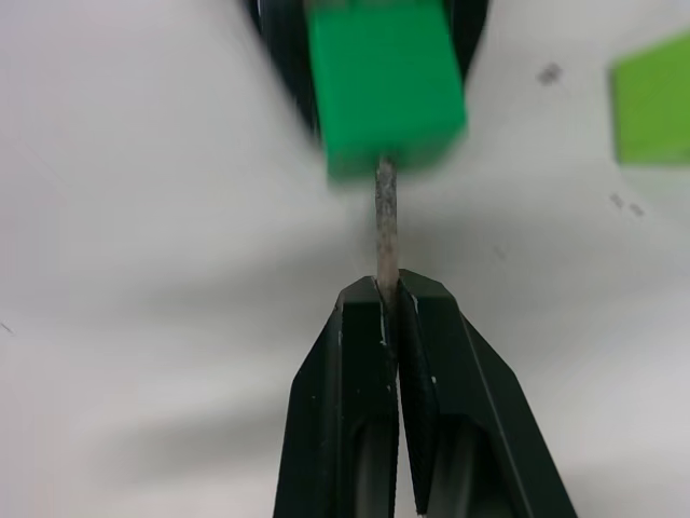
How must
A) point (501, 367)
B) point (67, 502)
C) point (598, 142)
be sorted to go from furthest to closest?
point (598, 142) > point (67, 502) > point (501, 367)

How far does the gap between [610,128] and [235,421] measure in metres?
0.126

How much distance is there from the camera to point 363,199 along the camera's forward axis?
106mm

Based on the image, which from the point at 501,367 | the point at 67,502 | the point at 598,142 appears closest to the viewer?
the point at 501,367

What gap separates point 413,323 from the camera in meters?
0.075

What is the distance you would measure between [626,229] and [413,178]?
0.061m

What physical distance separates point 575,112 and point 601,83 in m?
0.013

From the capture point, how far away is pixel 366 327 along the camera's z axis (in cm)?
7.1

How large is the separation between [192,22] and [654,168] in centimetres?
13.2

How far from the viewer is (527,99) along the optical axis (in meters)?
0.114

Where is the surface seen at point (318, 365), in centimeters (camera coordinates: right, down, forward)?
(-0.4, 1.8, 7.0)

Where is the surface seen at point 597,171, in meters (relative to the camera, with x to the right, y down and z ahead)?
(0.069, -0.023, 0.115)

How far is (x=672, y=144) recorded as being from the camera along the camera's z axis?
0.106 meters

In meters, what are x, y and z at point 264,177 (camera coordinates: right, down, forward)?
(-0.020, -0.020, 0.106)

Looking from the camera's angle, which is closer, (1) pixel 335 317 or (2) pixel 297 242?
(1) pixel 335 317

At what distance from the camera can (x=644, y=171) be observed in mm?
116

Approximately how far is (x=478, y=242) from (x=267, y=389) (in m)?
0.063

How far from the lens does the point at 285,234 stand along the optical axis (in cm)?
10.4

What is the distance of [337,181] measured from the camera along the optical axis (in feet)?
0.343

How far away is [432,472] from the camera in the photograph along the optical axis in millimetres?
66

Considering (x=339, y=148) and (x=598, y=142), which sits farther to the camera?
(x=598, y=142)

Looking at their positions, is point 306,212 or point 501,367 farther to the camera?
point 306,212

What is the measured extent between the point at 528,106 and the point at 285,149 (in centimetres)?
6.7
